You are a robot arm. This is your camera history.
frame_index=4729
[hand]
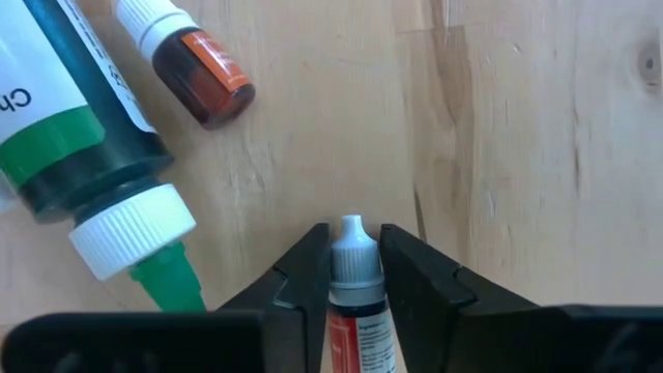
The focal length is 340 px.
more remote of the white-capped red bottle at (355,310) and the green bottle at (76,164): white-capped red bottle
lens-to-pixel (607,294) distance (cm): 11.4
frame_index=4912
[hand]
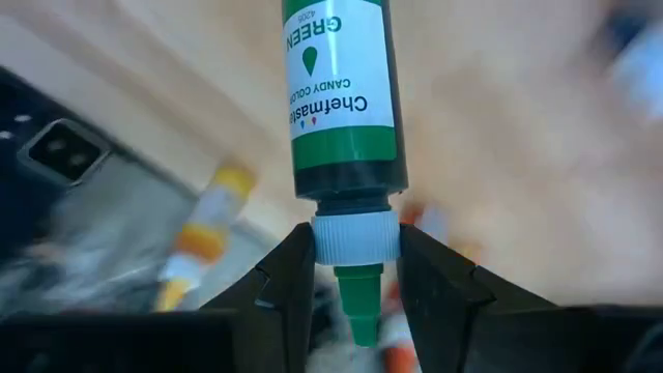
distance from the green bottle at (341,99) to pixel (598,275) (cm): 28.6
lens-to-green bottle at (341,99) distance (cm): 9.1
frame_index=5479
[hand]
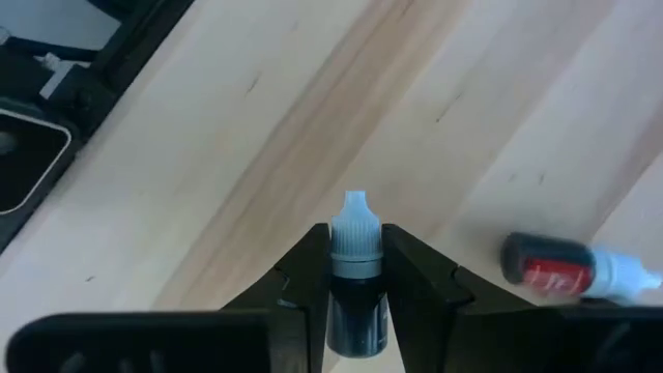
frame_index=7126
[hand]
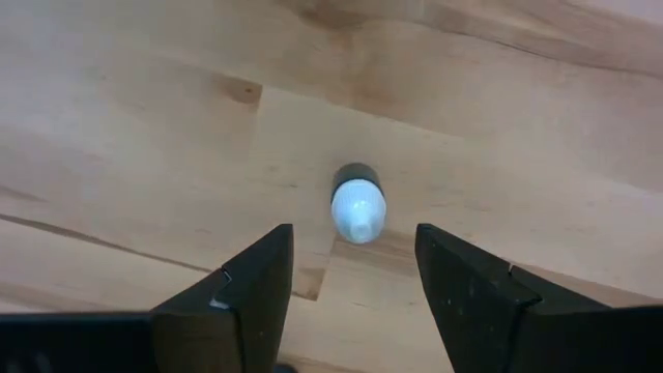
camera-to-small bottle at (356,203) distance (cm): 10.8
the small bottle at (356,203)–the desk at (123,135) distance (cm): 10.3
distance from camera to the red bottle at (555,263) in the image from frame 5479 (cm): 11.1
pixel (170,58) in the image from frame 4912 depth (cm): 20.6
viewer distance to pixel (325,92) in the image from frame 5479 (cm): 13.9
